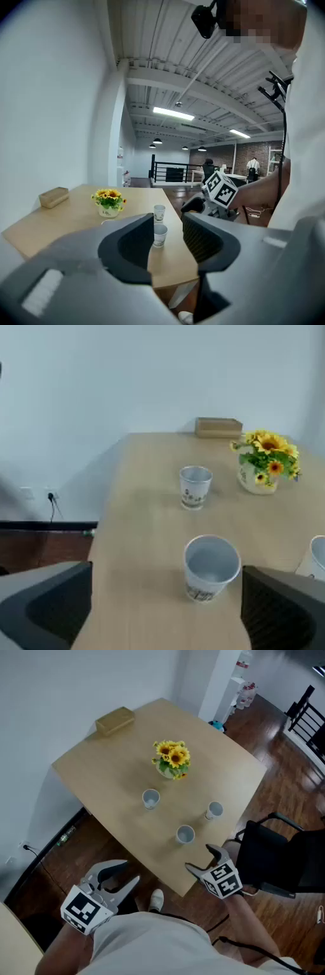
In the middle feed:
1. What does the others at (x=195, y=486) measure lengthwise in metres?
approx. 0.098 m
2. What's the range from the camera to the others at (x=195, y=486) in metres?
approx. 0.385 m
3. Measure the width of the others at (x=195, y=486) from the image. I need it in metres.
approx. 0.066 m
